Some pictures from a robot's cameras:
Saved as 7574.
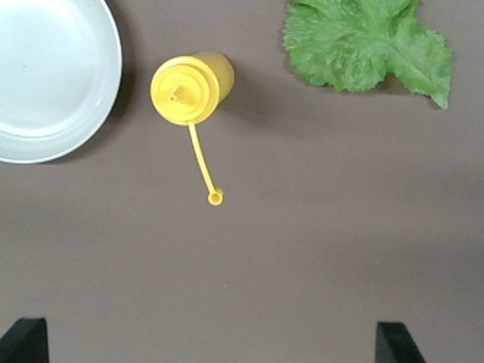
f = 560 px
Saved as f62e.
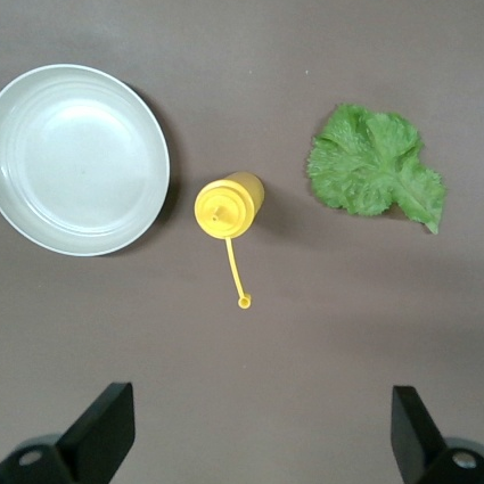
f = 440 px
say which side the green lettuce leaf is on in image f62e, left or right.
right
